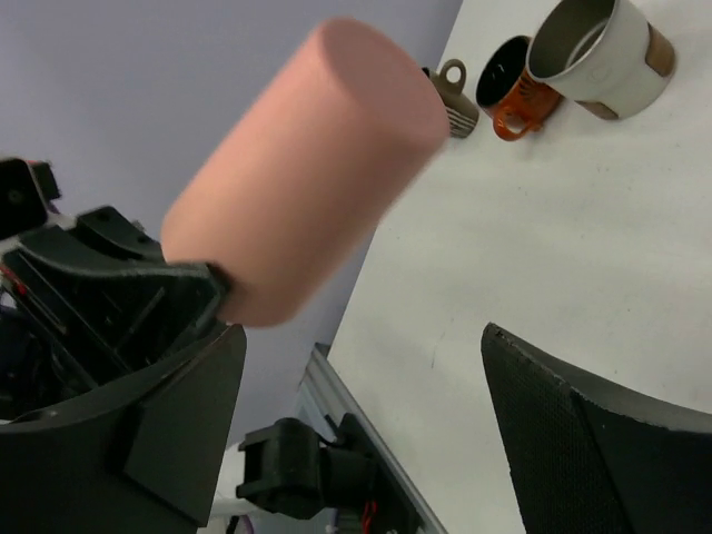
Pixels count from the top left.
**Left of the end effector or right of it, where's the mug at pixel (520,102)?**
Right, that's it.

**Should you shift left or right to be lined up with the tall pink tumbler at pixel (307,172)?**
Looks like left.

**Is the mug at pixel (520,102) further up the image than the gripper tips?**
Yes.

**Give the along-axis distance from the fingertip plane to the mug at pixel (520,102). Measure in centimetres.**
It's 30.0 centimetres.

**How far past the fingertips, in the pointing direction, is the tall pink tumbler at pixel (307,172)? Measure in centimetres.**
Estimated 4.7 centimetres.

